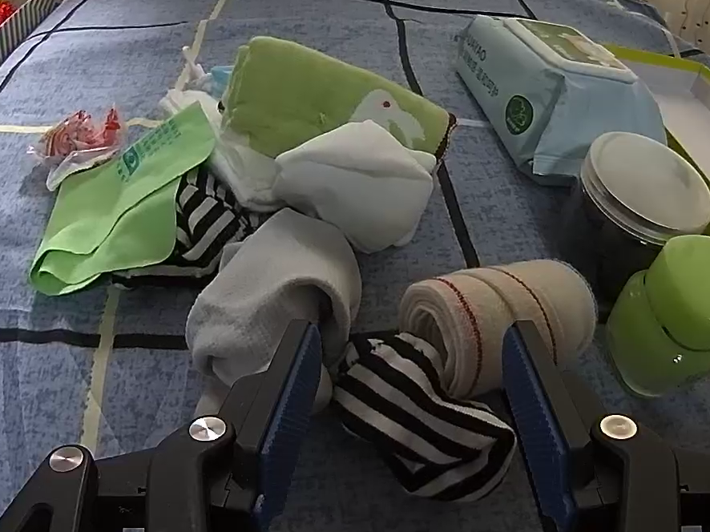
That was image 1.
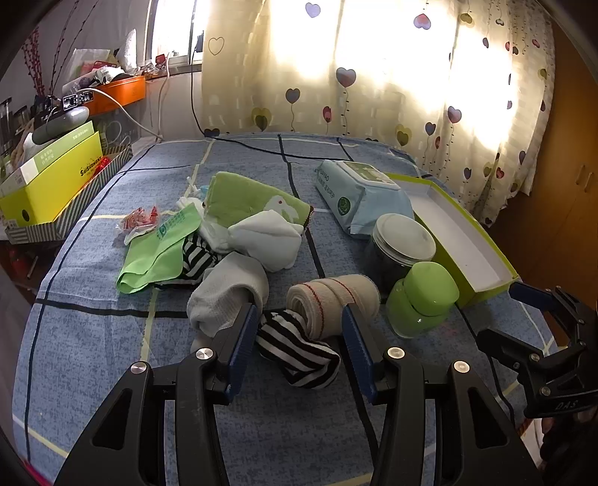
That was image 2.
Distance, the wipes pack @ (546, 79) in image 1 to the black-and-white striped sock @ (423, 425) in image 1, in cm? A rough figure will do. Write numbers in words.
twenty centimetres
